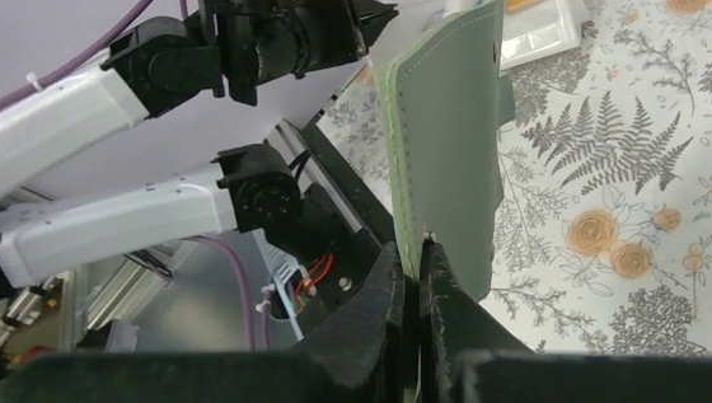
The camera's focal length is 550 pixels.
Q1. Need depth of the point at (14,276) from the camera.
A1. It's about 49.9 centimetres away.

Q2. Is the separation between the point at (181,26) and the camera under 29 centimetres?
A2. Nope

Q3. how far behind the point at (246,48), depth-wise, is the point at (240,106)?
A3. Estimated 37.6 centimetres.

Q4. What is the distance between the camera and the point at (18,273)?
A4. Looks like 50.0 centimetres.

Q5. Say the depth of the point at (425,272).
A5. It's roughly 12.0 centimetres from the lens.

